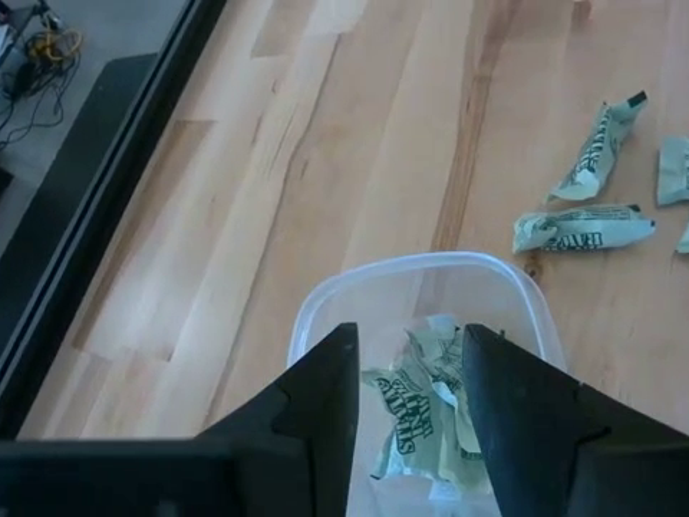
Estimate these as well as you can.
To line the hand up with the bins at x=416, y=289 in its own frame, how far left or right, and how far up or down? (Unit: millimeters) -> To line the gripper up with the bins at x=416, y=289 in its own frame, it should move 11 mm right and 30 mm down.
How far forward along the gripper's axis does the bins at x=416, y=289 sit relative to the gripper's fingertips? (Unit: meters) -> The forward distance from the fingertips along the tool axis to the bins at x=416, y=289 is 0.103 m.
